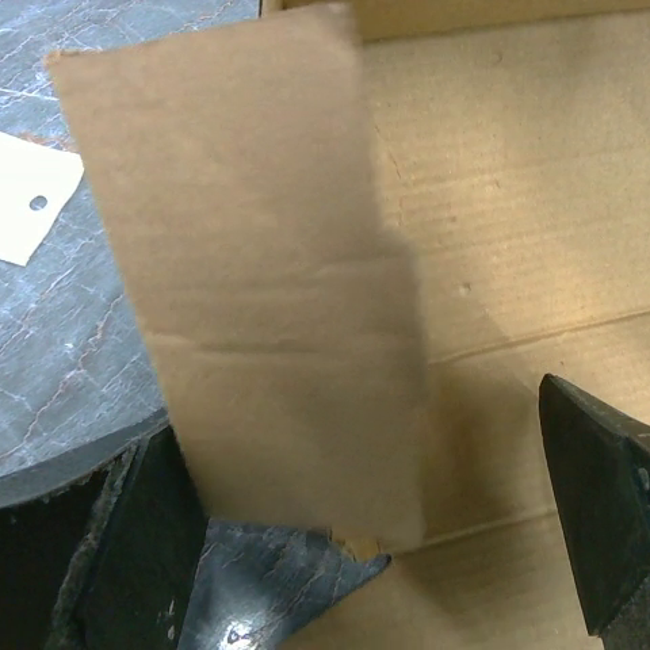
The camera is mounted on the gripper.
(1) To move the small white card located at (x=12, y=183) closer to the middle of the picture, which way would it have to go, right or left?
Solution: right
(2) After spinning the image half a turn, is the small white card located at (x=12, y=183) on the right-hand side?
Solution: yes
